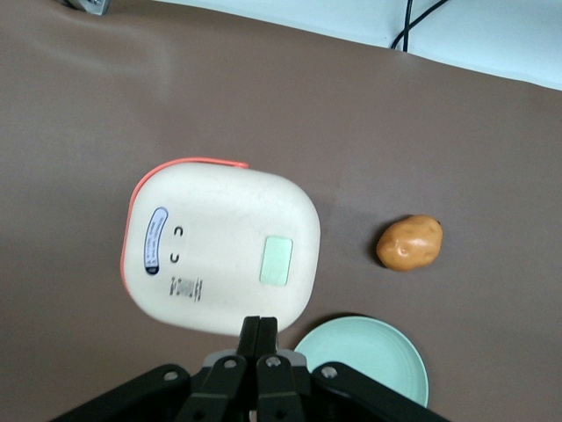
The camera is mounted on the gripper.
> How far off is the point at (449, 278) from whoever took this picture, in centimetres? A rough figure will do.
about 49 cm
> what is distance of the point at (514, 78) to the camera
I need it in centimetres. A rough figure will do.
about 50 cm
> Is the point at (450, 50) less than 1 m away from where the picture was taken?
yes
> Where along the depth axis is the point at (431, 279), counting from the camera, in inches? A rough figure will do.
about 19 in
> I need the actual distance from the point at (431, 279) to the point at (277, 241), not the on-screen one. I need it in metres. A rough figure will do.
about 0.29 m
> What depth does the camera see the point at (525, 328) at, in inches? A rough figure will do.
about 19 in
